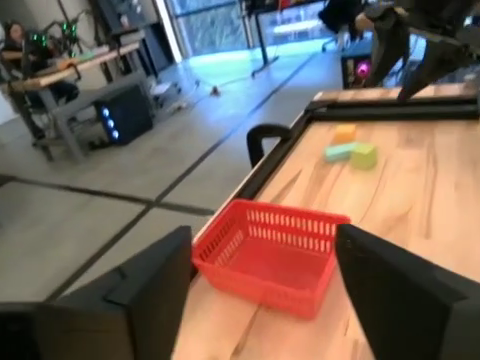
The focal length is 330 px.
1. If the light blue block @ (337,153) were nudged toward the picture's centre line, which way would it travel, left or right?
left
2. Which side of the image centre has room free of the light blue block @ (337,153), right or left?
left
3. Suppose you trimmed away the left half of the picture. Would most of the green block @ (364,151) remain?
yes
